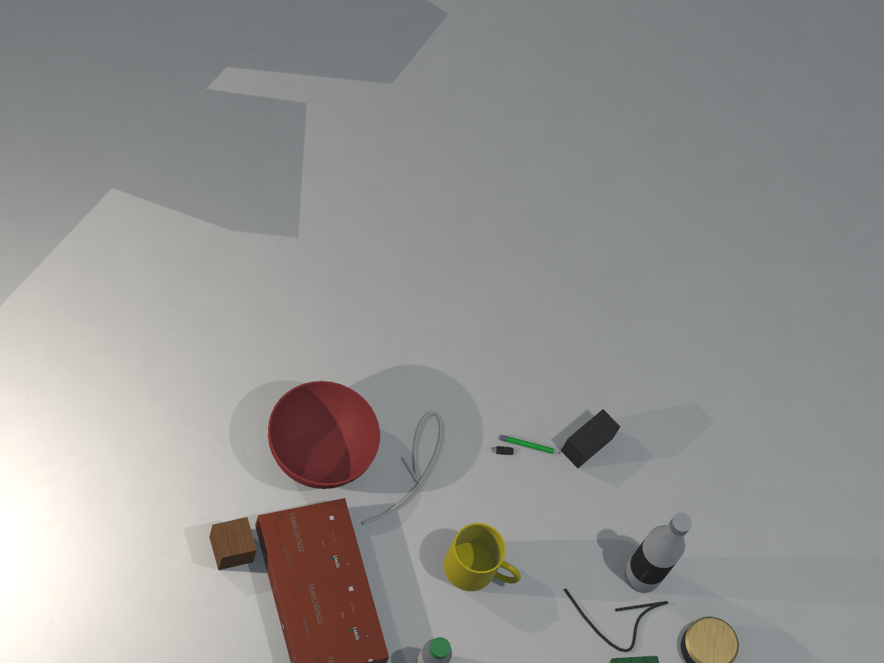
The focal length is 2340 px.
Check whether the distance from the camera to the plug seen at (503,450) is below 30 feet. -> yes
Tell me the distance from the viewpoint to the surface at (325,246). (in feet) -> roughly 12.5 feet
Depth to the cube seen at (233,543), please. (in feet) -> roughly 11.5 feet
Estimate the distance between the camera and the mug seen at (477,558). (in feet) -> roughly 11.8 feet
